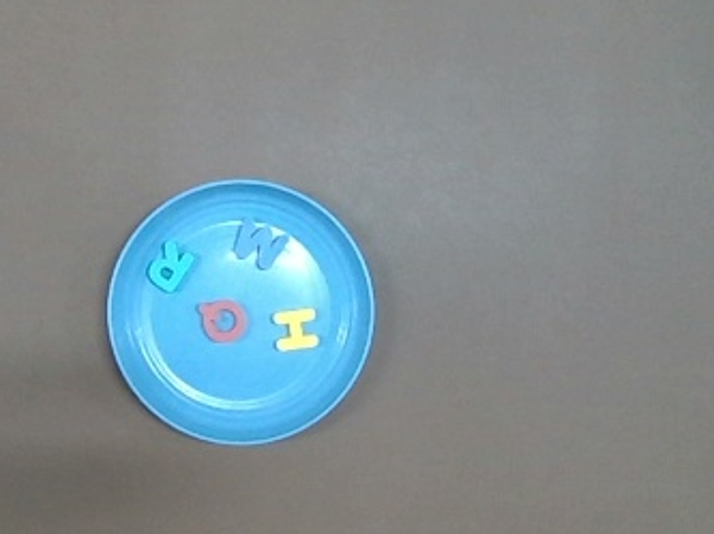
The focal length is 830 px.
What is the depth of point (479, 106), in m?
0.637
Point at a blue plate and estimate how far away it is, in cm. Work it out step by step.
Position in the image: (239, 294)
Edge pixels: (108, 312), (374, 312)
Apparent size = 374 − 108 = 266 px
Physical size ≈ 19.8 cm
Distance from the camera = focal length × physical size / apparent size = 830 × 19.8 / 266 = 61.8 cm
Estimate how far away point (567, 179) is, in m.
0.640
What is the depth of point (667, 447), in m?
0.650
